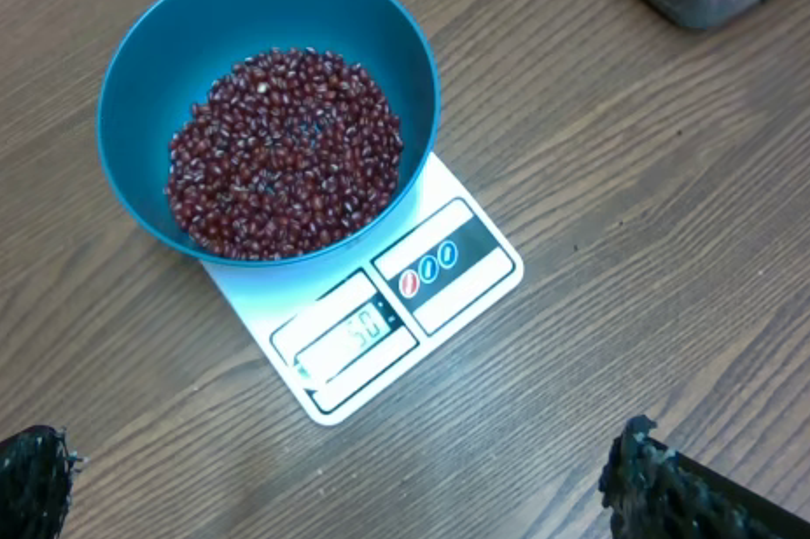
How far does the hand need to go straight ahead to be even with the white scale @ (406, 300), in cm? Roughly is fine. 22 cm.
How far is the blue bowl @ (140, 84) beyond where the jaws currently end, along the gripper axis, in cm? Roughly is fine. 24 cm.
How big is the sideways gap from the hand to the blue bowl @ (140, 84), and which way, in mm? Left by 109 mm.
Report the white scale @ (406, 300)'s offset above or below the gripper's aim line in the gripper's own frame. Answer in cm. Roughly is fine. Down by 9 cm.
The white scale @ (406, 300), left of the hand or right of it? Right.
